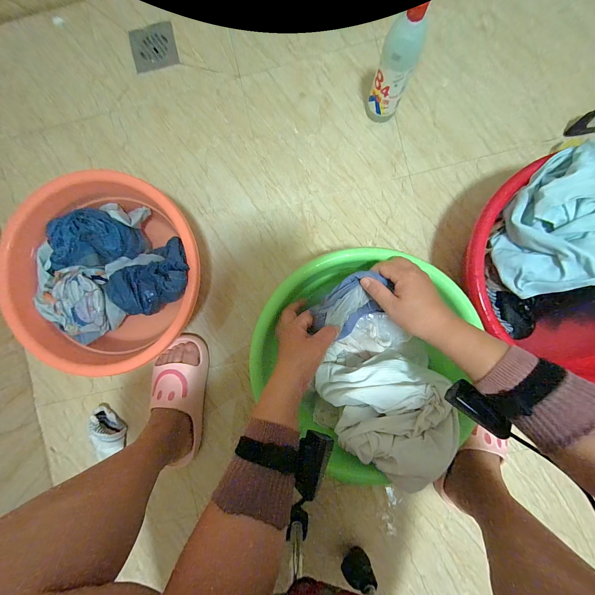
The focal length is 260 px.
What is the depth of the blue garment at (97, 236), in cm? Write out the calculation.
Edge pixels: (45, 232), (148, 217)
Physical span ≈ 19.3 cm
Apparent span = √((148 - 45)² + (232 - 217)²) = 104 px
Distance from the camera = focal length × physical span / apparent span = 260 × 19.3 / 104 = 48.2 cm
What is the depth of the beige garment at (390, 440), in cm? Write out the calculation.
Edge pixels: (335, 430), (450, 384)
Physical span ≈ 19.3 cm
Apparent span = √((450 - 335)² + (430 - 384)²) = 124 px
Distance from the camera = focal length × physical span / apparent span = 260 × 19.3 / 124 = 40.5 cm
